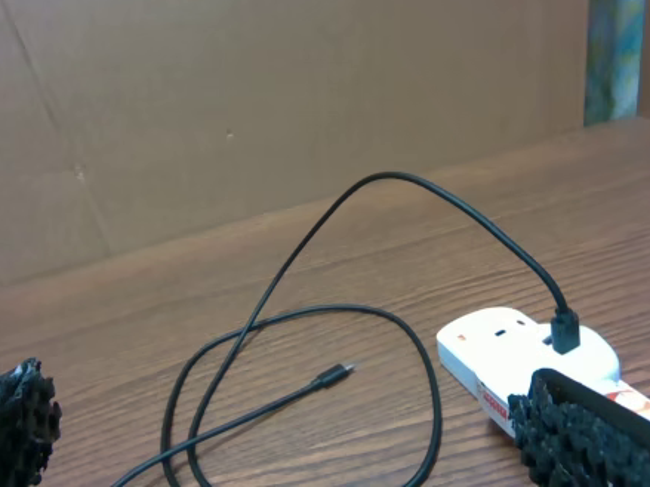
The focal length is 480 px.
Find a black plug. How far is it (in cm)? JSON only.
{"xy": [563, 324], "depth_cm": 25.7}
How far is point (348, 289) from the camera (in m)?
0.443
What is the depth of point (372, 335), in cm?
38.2
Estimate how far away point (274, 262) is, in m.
0.519
